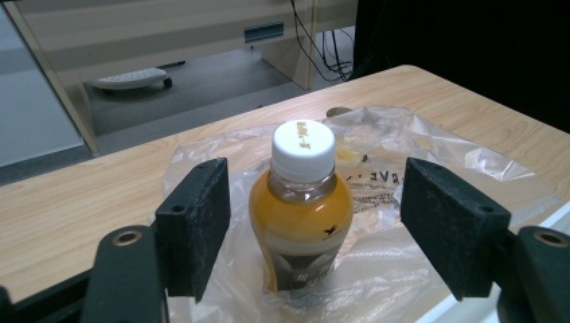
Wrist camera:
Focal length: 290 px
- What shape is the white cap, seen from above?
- Round
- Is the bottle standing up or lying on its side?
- The bottle is standing upright.
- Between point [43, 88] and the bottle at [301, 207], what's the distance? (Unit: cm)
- around 133.1 cm
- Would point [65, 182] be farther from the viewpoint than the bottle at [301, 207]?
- yep
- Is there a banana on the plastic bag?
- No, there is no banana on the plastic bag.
